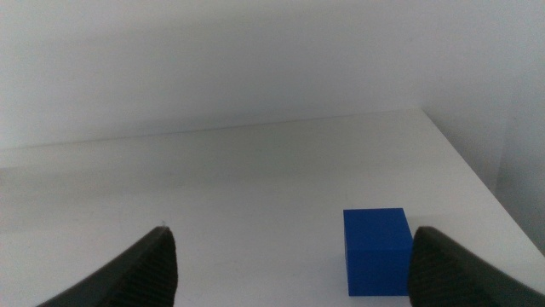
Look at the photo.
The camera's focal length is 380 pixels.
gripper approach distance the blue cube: 144 millimetres
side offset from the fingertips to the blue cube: 70 millimetres to the right
